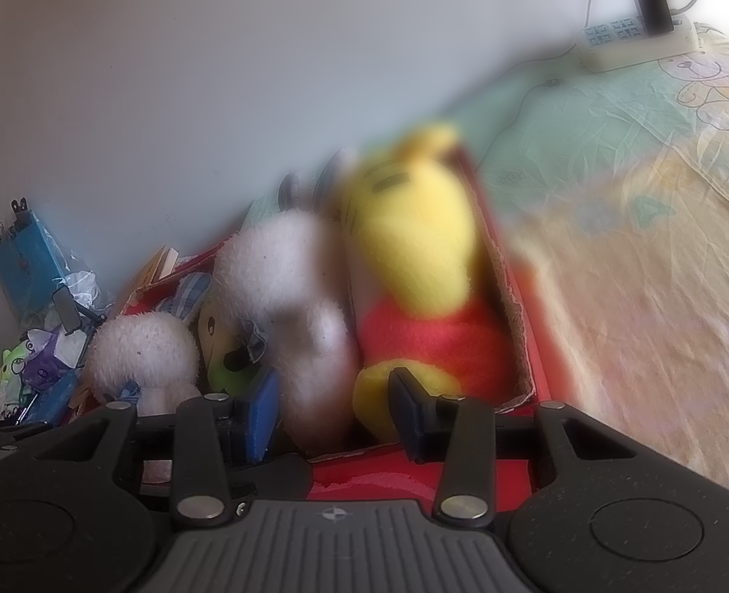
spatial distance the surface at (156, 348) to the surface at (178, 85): 51.3 centimetres
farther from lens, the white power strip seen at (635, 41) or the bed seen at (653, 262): the white power strip
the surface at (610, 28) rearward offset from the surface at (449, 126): 25.3 centimetres
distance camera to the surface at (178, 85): 58.4 centimetres
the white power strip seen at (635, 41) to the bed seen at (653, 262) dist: 33.0 centimetres
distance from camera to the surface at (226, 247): 21.5 centimetres
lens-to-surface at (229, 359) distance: 24.1 centimetres
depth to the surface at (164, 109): 61.1 centimetres
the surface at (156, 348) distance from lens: 24.3 centimetres
